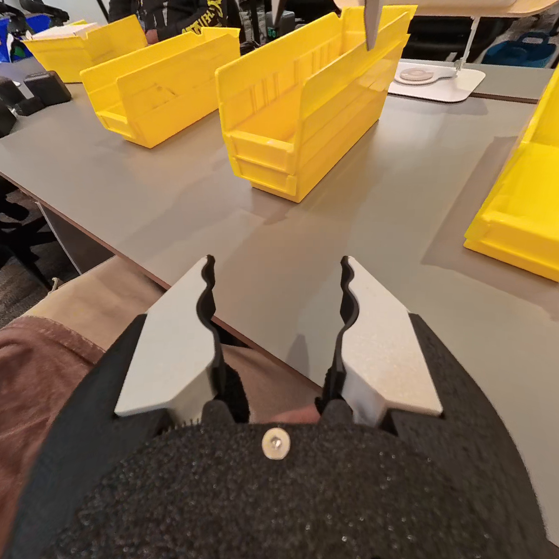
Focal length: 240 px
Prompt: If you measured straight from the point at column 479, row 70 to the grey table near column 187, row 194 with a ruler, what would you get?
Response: Best guess: 64.5 cm.

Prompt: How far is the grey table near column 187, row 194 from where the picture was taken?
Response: 34.1 cm or so.

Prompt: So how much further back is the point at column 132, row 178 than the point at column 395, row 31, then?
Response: The gap is 8.4 cm.

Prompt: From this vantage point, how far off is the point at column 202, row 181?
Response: Approximately 35.7 cm.

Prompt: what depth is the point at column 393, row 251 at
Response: Its depth is about 24.9 cm.

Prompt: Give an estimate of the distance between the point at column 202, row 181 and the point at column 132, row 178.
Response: Around 12.3 cm, point to point.

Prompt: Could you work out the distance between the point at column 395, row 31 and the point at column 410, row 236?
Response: ~26.5 cm

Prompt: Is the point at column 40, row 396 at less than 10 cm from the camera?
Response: no

